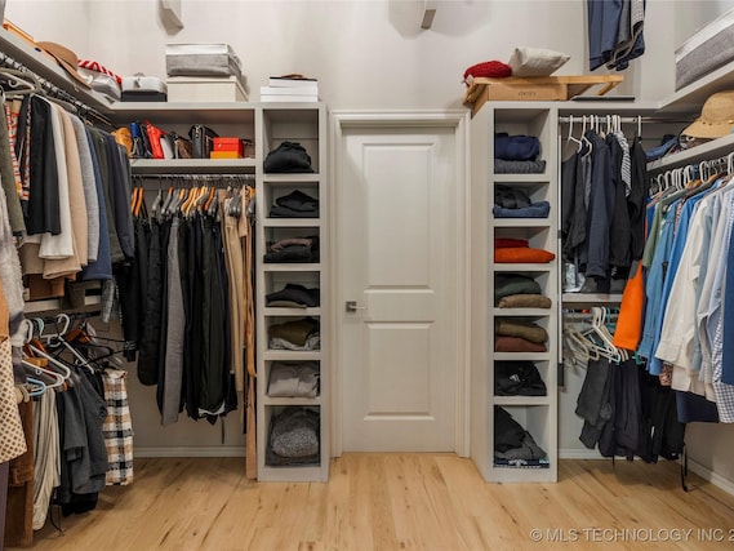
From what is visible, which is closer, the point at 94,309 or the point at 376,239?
the point at 94,309

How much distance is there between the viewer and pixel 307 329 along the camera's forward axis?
2.57 meters

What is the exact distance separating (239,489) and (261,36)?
2.51m

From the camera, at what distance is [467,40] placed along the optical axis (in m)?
2.85

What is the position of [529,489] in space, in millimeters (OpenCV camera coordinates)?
(812, 1072, 2444)

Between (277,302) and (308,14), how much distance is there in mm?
1695

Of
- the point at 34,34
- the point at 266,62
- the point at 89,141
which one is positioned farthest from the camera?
the point at 266,62

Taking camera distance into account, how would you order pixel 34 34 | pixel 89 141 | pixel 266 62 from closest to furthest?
pixel 89 141 < pixel 34 34 < pixel 266 62

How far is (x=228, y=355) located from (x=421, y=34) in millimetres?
2120

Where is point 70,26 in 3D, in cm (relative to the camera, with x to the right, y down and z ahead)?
(-162, -136, 260)

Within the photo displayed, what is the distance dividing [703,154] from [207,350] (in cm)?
249

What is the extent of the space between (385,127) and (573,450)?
2.21m

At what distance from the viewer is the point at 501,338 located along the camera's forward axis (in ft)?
8.34

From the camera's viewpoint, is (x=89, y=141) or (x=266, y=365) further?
(x=266, y=365)

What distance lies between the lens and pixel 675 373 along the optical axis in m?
2.08

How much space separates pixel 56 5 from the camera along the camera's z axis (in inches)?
97.9

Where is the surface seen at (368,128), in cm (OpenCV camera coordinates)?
(1, -88, 289)

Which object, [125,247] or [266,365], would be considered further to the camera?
[266,365]

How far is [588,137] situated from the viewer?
99.5 inches

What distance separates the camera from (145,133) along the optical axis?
254cm

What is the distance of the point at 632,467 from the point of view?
273 cm

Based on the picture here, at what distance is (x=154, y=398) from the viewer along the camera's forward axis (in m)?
2.83

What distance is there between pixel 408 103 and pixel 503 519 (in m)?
2.23
